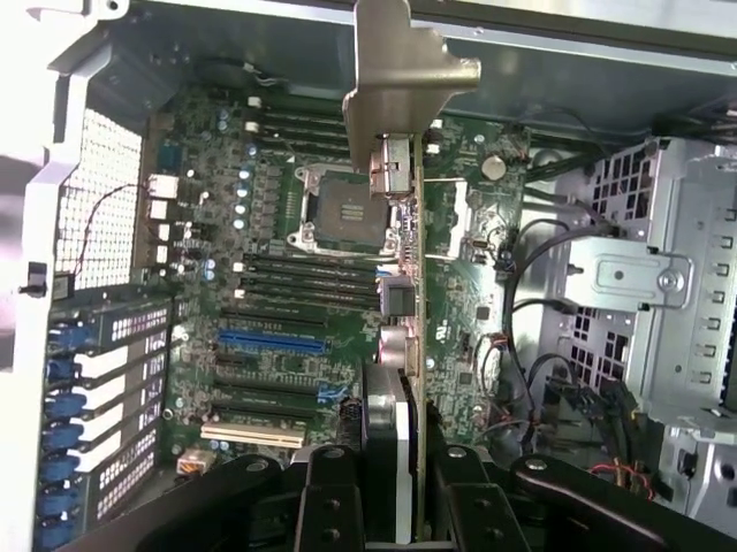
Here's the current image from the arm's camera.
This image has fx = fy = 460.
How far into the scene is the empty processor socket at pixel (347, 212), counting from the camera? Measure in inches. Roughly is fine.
Approximately 15 inches.
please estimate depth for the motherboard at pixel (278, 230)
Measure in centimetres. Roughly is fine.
Approximately 38 centimetres.
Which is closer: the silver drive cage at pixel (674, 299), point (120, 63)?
Point (120, 63).
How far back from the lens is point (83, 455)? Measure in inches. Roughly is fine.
Approximately 11 inches.
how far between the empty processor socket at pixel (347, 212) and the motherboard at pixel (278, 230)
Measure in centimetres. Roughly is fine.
Approximately 6 centimetres.
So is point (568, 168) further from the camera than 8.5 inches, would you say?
Yes.
